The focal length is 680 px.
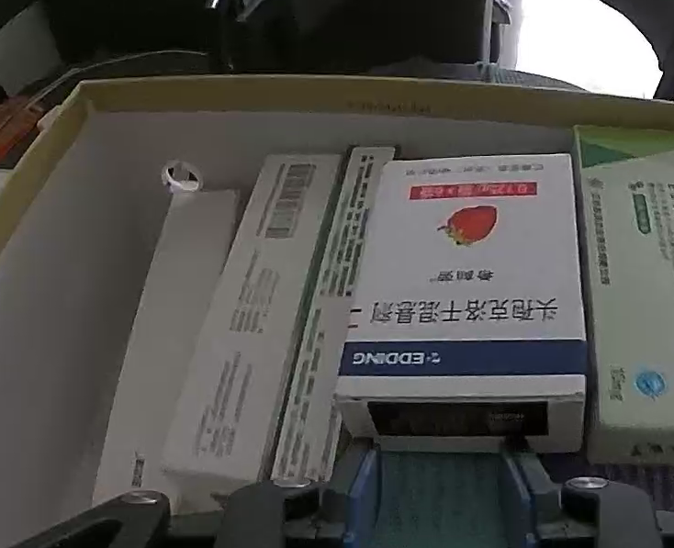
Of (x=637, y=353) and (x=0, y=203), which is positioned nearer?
(x=637, y=353)

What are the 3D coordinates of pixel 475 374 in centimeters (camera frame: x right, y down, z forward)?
(2.8, 2.1, 13.9)

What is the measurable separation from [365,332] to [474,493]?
48 millimetres

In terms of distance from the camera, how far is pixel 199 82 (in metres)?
0.24

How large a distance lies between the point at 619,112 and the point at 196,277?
0.505 ft

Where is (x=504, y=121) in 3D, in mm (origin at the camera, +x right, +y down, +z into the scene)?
(54, -50, 218)

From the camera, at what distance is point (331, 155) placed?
0.24 metres

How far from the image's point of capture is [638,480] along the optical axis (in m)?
0.15

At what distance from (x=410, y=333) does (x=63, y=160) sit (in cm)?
15.7

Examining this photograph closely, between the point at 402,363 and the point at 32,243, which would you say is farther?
the point at 32,243

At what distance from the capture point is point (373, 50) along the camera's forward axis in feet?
3.19

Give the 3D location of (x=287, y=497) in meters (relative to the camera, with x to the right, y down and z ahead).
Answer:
(-0.008, 0.032, 0.095)

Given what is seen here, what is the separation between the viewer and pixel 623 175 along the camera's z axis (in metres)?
0.19

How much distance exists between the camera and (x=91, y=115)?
0.822 feet

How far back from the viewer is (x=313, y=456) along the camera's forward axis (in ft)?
0.55

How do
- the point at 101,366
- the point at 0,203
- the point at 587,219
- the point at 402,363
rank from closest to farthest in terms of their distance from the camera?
the point at 402,363
the point at 587,219
the point at 0,203
the point at 101,366

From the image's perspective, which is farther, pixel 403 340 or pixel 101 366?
pixel 101 366

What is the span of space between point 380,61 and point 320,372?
2.876 ft

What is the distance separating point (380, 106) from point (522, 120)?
48mm

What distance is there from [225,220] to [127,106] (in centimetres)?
5.8

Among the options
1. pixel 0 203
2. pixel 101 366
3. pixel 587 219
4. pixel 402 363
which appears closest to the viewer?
pixel 402 363

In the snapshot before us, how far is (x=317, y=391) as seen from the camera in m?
0.18

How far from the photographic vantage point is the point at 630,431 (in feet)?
0.47
